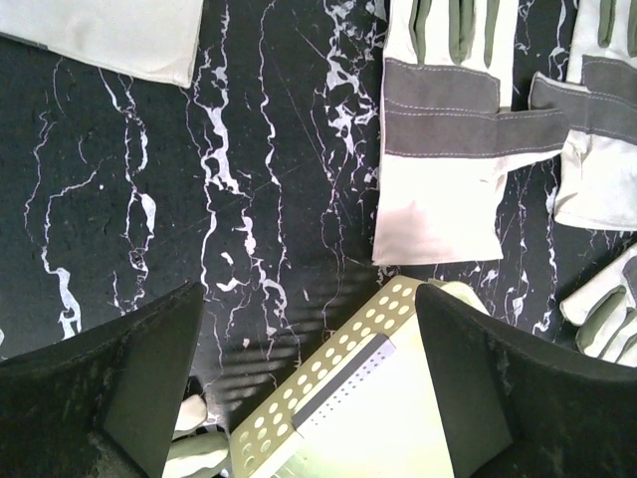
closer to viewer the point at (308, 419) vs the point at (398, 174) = The point at (308, 419)
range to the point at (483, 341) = 91 millimetres
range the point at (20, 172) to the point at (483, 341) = 282 millimetres
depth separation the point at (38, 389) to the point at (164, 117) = 207 millimetres
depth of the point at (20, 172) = 246 millimetres
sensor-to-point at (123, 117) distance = 260 millimetres
